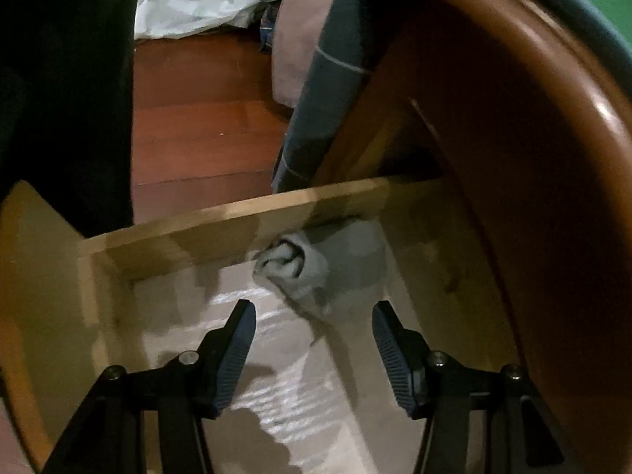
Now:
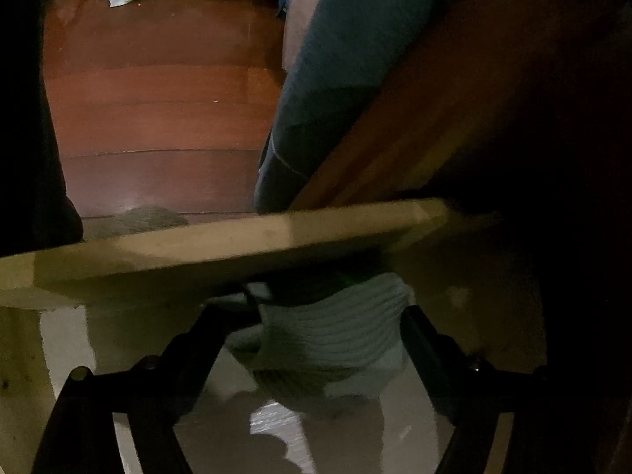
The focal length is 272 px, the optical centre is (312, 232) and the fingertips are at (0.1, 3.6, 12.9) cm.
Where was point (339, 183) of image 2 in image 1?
[329, 176]
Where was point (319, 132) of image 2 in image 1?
[316, 148]
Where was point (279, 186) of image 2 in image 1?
[291, 187]
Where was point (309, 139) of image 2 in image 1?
[308, 155]
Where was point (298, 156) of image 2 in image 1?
[303, 167]
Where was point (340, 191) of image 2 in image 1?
[333, 183]
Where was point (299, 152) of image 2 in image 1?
[303, 164]
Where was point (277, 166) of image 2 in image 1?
[289, 177]
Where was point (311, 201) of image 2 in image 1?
[319, 184]
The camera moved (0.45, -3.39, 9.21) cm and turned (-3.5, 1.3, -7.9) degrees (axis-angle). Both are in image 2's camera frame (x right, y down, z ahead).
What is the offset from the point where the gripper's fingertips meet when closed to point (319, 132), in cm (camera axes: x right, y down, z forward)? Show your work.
Same point in image 1: (316, 148)
Lens distortion: small
With the camera's turn undone = (316, 148) rotated by (3.5, -1.3, 7.9) degrees = (323, 130)
Disparity in x = 323 - 319 = 4 px, too small to triangulate
Depth ≈ 14.8 cm
Right of the camera ≈ 0.4 cm
Down from the camera ≈ -5.7 cm
From the fingertips = (right, down, depth) - fingertips = (0.4, -5.7, 14.8) - (0.1, 3.6, 12.9) = (0.3, -9.3, 1.9) cm
Would closing now pinch that exact spot? no
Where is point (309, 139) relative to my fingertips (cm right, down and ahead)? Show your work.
Same point in image 1: (308, 155)
Lens distortion: small
With the camera's turn undone = (308, 155) rotated by (3.5, -1.3, 7.9) degrees = (314, 137)
Disparity in x = 314 - 309 = 5 px, too small to triangulate
Depth ≈ 15.6 cm
Right of the camera ≈ -0.2 cm
Down from the camera ≈ -5.6 cm
From the fingertips = (right, down, depth) - fingertips = (-0.2, -5.6, 15.6) - (0.1, 3.6, 12.9) = (-0.3, -9.2, 2.7) cm
Would closing now pinch that exact spot? no
